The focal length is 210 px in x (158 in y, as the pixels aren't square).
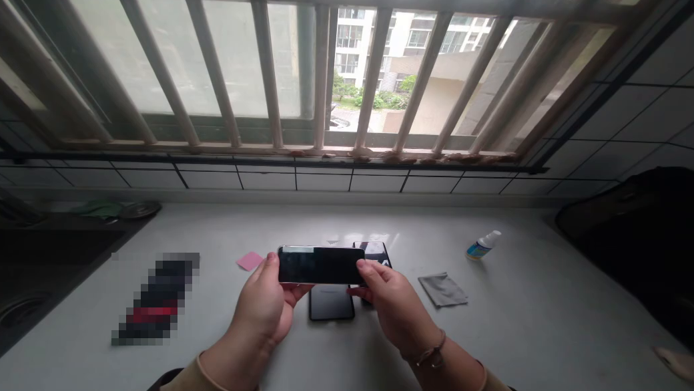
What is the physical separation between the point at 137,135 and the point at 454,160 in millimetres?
786

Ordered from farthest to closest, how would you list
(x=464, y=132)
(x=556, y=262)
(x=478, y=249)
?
(x=464, y=132)
(x=556, y=262)
(x=478, y=249)

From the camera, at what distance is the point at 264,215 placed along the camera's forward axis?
1.968ft

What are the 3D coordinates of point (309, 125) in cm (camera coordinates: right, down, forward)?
(-8.4, -21.0, 46.0)

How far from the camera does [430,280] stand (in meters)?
0.460

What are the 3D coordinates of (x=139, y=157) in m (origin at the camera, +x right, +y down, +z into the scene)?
(-0.511, -0.122, 0.476)

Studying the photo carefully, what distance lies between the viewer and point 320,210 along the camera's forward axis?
1.998 feet

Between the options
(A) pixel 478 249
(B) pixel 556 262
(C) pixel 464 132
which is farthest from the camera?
(C) pixel 464 132

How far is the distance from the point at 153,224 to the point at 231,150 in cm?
34.6

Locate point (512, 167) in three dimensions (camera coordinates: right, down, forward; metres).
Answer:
(0.441, -0.101, 0.605)

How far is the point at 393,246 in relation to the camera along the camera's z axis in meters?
0.530

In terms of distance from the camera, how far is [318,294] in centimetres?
41.0

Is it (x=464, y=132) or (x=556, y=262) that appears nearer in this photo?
(x=556, y=262)

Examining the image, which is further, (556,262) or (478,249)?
(556,262)

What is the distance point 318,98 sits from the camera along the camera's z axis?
0.419 metres

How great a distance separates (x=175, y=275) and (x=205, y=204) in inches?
10.58

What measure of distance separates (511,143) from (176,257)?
85.5 cm

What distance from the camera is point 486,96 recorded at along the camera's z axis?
2.164 feet

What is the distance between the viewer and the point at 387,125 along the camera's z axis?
5.591 metres

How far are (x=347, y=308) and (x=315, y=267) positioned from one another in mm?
258

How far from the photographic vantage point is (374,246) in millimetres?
515

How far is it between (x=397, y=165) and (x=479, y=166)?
22.0cm
